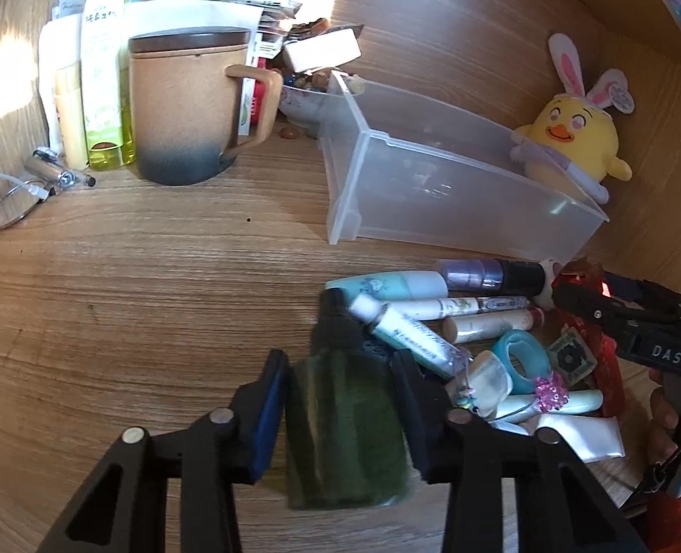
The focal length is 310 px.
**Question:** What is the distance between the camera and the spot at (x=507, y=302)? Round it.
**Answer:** Around 17 cm

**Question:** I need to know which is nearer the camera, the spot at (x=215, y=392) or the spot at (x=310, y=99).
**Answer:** The spot at (x=215, y=392)

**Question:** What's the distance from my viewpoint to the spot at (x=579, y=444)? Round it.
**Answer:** Around 11 cm

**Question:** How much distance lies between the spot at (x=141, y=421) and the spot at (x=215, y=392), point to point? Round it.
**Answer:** Around 4 cm

